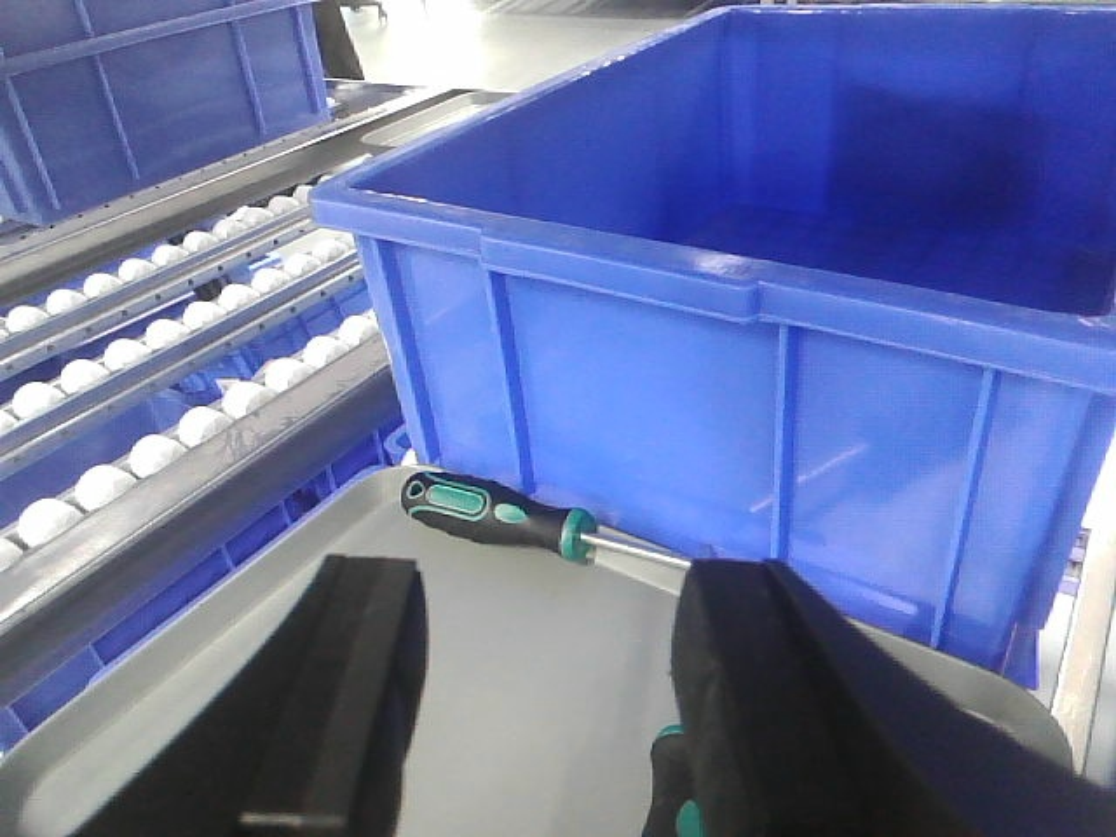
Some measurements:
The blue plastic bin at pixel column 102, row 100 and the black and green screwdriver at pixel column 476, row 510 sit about 80.8 cm from each other.
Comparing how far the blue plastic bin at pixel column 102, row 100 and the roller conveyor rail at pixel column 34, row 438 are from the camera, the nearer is the roller conveyor rail.
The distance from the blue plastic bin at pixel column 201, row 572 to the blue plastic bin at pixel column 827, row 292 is 38.1 cm.
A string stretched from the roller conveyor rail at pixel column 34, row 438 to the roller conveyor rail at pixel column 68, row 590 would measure 25.4 cm.
